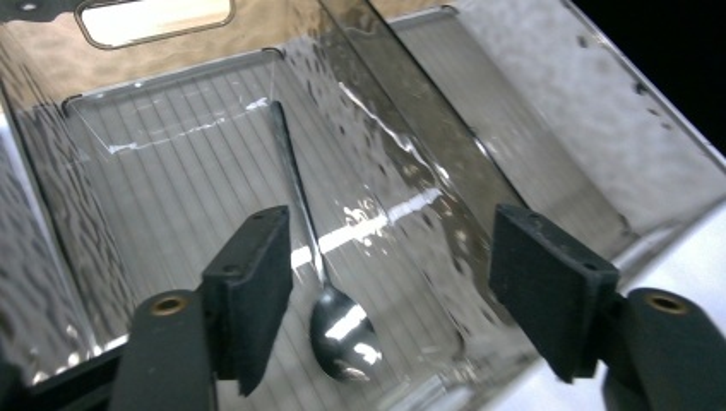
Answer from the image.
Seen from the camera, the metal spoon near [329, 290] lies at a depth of 21.7cm.
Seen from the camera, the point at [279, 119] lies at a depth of 26.0cm.
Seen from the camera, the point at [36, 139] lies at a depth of 15.5cm.
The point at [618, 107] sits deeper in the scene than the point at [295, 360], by 6.7cm.
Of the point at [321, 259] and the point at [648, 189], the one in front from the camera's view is the point at [321, 259].
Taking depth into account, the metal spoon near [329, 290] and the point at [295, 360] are 4.2cm apart.
